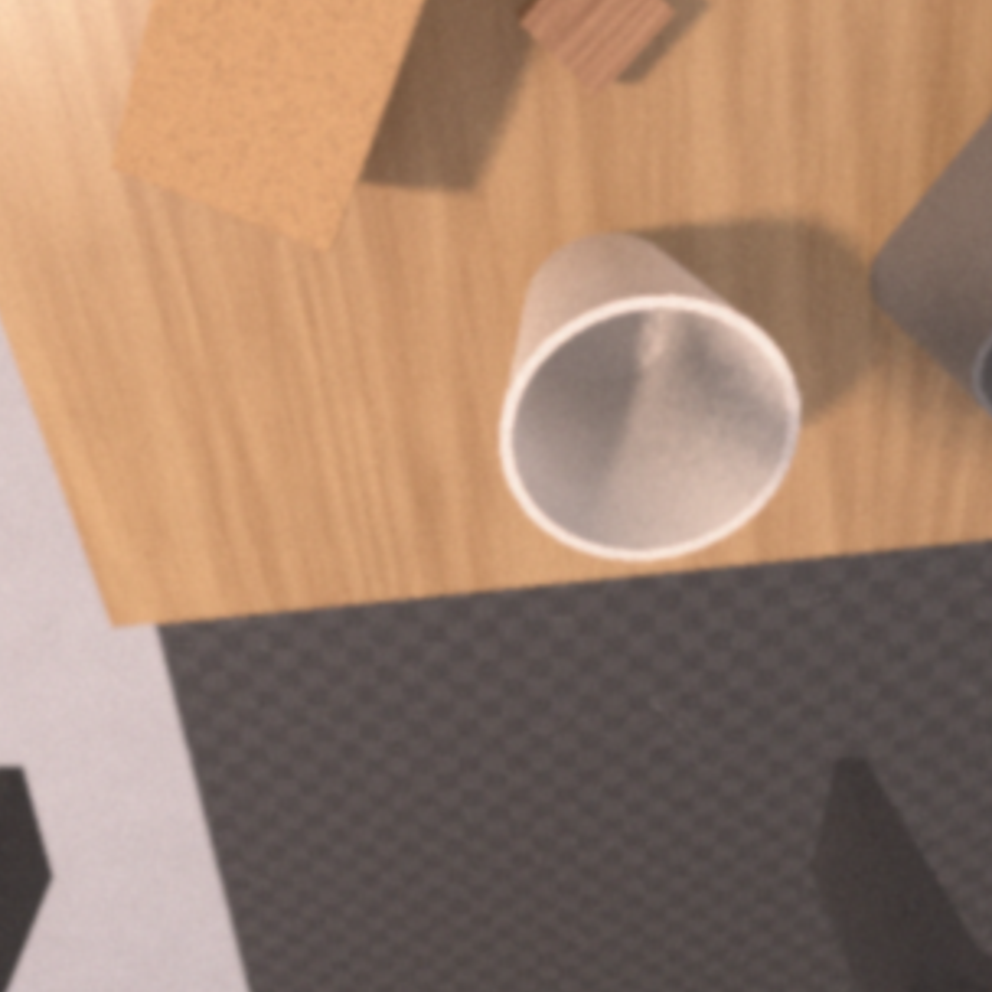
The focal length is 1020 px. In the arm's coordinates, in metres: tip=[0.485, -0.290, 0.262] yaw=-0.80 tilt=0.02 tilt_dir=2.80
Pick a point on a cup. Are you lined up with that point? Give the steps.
Cup: pixel (641, 406)
Spot straight below the gripper: (447, 262)
Gap right in the picture ~ 0.066 m
Gap up in the picture ~ -0.044 m
Picture right, in the arm's axes = (cos(yaw), sin(yaw)) = (cos(-0.80), sin(-0.80)) = (0.697, -0.717)
Picture up, in the arm's axes = (-sin(yaw), cos(yaw)) = (0.717, 0.697)
Move = gap right * picture right + gap up * picture up = 0.066 * (0.697, -0.717) + (-0.044) * (0.717, 0.697) = (0.014, -0.078) m
Target = tip + move = (0.485, -0.290) + (0.014, -0.078) = (0.499, -0.368) m
Distance to move = sqrt(0.014**2 + (-0.078)**2) = 0.079 m
Lined up (within 0.02 m)? 0.079 >= 0.02, so no
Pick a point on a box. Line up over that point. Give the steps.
Box: pixel (288, 8)
Spot straight below the gripper: (447, 262)
Gap right in the picture ~ -0.036 m
Gap up in the picture ~ 0.089 m
Picture right, in the arm's axes = (cos(yaw), sin(yaw)) = (cos(-0.80), sin(-0.80)) = (0.697, -0.717)
Picture up, in the arm's axes = (-sin(yaw), cos(yaw)) = (0.717, 0.697)
Move = gap right * picture right + gap up * picture up = -0.036 * (0.697, -0.717) + 0.089 * (0.717, 0.697) = (0.039, 0.088) m
Target = tip + move = (0.485, -0.290) + (0.039, 0.088) = (0.524, -0.202) m
Distance to move = sqrt(0.039**2 + 0.088**2) = 0.096 m
Lined up to begin with (within 0.02 m)? 0.096 >= 0.02, so no
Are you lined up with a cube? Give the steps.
Cube: pixel (595, 11)
Spot straight below the gripper: (447, 262)
Gap right in the picture ~ 0.043 m
Gap up in the picture ~ 0.083 m
Picture right, in the arm's axes = (cos(yaw), sin(yaw)) = (cos(-0.80), sin(-0.80)) = (0.697, -0.717)
Picture up, in the arm's axes = (-sin(yaw), cos(yaw)) = (0.717, 0.697)
Move = gap right * picture right + gap up * picture up = 0.043 * (0.697, -0.717) + 0.083 * (0.717, 0.697) = (0.089, 0.027) m
Target = tip + move = (0.485, -0.290) + (0.089, 0.027) = (0.574, -0.263) m
Distance to move = sqrt(0.089**2 + 0.027**2) = 0.093 m
Lined up (within 0.02 m)? 0.093 >= 0.02, so no
